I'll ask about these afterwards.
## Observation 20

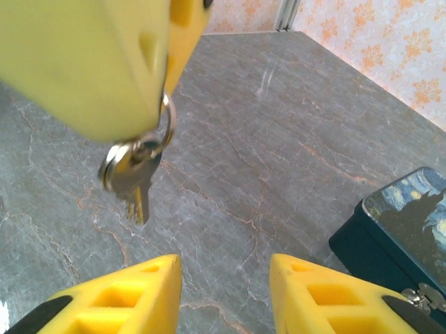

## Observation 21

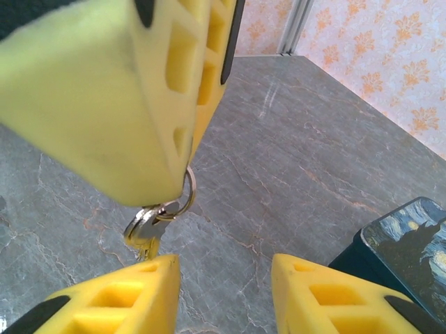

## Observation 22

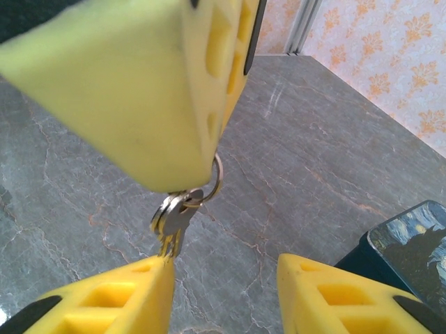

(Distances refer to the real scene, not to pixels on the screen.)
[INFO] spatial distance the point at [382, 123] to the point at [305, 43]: 14.1 in
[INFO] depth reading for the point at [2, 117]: 14.2 in
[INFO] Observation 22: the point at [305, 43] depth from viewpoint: 31.2 in
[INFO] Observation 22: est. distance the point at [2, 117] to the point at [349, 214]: 19.1 in
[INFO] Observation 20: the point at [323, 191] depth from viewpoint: 13.7 in
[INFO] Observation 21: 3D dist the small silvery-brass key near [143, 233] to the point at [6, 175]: 13.2 in
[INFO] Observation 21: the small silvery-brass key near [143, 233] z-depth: 2.5 in
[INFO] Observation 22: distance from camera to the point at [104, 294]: 2.8 in
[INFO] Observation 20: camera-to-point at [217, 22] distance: 27.6 in
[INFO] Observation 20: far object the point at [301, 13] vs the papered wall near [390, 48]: The point at [301, 13]
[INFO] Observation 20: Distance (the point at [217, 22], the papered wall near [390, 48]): 16.2 in
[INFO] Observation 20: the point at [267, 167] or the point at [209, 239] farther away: The point at [267, 167]
